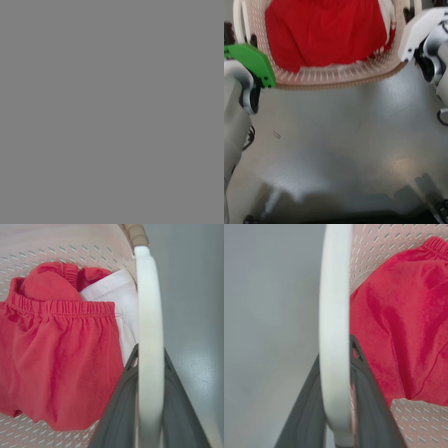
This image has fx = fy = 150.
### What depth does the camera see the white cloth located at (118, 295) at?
About 16.5 centimetres

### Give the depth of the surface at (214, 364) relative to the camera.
About 16.9 centimetres

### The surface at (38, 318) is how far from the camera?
About 17.3 centimetres

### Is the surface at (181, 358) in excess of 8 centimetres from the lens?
Yes

